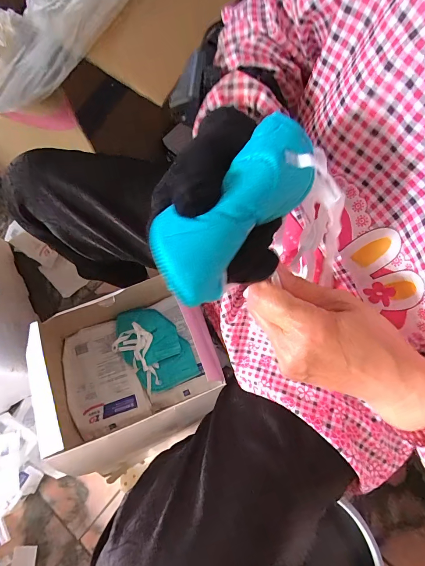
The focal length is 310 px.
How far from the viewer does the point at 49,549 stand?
2.165 ft

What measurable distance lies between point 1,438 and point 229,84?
0.822 m

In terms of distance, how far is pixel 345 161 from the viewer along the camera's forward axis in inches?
9.69

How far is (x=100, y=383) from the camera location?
547mm

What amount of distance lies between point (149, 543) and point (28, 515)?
1.991 ft

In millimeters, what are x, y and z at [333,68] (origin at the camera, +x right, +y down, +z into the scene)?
(96, -170, 245)

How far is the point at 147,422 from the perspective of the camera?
1.377 feet

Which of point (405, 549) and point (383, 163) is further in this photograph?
point (405, 549)

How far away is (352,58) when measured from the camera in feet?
0.744

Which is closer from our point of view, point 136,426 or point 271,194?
point 271,194

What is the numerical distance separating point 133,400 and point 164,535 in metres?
0.281

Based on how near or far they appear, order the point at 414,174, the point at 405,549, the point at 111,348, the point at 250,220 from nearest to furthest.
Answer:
the point at 250,220 < the point at 414,174 < the point at 111,348 < the point at 405,549

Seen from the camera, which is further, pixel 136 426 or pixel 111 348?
pixel 111 348

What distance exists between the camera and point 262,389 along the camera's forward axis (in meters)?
0.363

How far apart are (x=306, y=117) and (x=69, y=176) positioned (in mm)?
290

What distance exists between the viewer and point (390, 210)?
0.240 metres

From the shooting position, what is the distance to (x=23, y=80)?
14.91 inches

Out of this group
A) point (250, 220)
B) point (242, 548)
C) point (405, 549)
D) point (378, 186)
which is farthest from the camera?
point (405, 549)

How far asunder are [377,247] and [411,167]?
67mm

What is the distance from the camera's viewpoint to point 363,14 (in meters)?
0.212

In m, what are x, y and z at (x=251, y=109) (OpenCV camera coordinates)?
(0.033, -0.145, 0.258)

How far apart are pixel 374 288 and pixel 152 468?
0.297m

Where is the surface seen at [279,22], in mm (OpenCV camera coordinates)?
(62, -240, 285)
